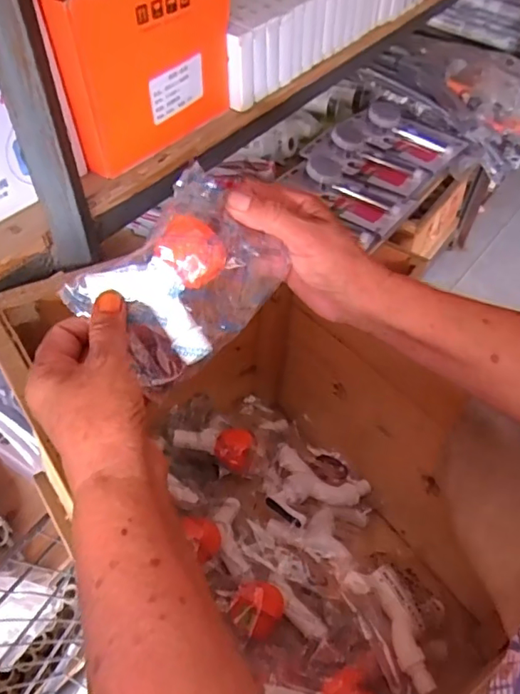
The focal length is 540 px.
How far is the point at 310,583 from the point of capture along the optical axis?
0.498 m

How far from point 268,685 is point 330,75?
0.645 m

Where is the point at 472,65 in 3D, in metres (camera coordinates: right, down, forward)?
(0.546, -0.722, 1.388)

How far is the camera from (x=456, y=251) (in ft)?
6.769

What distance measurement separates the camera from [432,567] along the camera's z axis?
537 mm

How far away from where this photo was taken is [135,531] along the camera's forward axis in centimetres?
22.9

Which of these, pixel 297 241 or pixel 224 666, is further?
pixel 297 241

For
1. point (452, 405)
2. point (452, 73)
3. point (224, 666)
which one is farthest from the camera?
point (452, 73)

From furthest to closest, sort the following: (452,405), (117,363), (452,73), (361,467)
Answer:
(452,73) → (361,467) → (452,405) → (117,363)

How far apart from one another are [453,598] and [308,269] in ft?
1.210

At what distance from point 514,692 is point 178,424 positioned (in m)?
0.425

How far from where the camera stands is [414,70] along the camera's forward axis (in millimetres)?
1500

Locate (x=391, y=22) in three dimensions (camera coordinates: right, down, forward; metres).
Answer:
(0.171, -0.423, 0.705)

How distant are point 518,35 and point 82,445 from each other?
186.6cm

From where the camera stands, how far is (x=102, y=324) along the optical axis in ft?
1.011

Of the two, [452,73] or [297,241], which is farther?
[452,73]

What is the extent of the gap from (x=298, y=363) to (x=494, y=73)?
1.184m

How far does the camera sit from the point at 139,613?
205 mm

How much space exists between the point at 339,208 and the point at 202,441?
844 millimetres

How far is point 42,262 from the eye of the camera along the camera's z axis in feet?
1.471

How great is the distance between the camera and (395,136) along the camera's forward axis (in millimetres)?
1421

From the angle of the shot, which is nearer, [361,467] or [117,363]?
[117,363]

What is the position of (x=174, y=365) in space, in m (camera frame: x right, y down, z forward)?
(-0.051, 0.011, 0.325)
